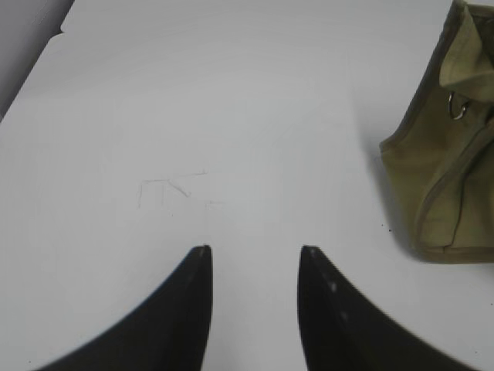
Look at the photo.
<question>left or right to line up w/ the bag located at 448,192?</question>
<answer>Right, no doubt.</answer>
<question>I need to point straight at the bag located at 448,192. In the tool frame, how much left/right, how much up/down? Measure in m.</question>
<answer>It's 0.121 m right and 0.021 m down.</answer>
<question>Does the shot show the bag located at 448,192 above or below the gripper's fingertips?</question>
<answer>The bag located at 448,192 appears above the gripper's fingertips in the shot.</answer>
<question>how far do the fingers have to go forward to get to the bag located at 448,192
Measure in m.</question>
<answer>Approx. 0.118 m.</answer>
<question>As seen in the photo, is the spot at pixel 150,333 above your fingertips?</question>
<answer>No.</answer>
